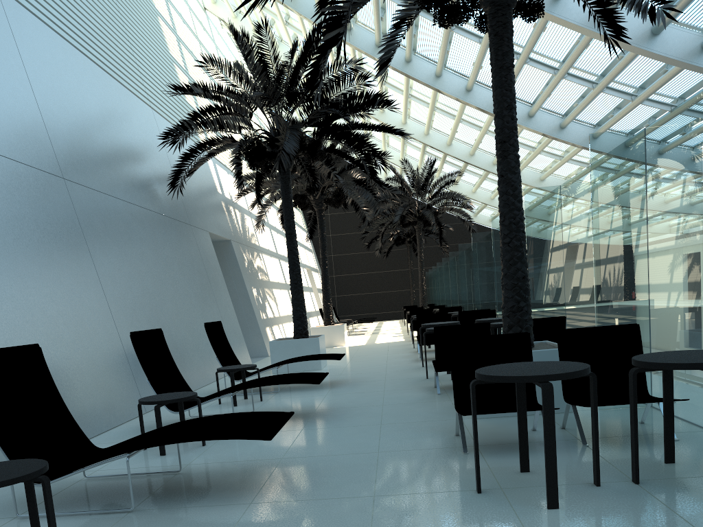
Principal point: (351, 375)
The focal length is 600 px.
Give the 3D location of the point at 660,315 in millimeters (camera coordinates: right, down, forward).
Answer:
(2862, -545, 5539)

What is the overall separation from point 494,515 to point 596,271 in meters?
3.35

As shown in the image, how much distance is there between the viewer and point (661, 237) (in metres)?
5.40

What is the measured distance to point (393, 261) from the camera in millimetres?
36234

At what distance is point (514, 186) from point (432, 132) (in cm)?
1850

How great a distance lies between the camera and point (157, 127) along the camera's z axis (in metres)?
12.6

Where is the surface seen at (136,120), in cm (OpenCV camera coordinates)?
(-411, -486, 1142)

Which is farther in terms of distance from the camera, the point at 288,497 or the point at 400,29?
the point at 400,29

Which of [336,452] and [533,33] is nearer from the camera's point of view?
[336,452]

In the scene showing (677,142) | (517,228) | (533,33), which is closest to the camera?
(677,142)

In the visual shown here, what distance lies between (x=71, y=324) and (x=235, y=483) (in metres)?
3.77

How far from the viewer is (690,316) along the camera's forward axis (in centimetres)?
499

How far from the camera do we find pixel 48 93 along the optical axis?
8.19m

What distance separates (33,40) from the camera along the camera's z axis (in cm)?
824

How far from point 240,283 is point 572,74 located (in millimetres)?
9620

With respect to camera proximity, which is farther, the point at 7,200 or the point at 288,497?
the point at 7,200

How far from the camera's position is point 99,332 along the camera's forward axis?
760cm

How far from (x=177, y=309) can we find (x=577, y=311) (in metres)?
6.63

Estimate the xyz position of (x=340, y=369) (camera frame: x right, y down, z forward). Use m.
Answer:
(-0.21, -0.10, 11.63)

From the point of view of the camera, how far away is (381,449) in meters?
5.13

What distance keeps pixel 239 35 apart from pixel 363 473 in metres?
9.12

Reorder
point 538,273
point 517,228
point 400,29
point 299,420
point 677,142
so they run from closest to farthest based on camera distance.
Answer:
point 677,142 → point 517,228 → point 299,420 → point 400,29 → point 538,273

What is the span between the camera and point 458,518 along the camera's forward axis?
340 centimetres
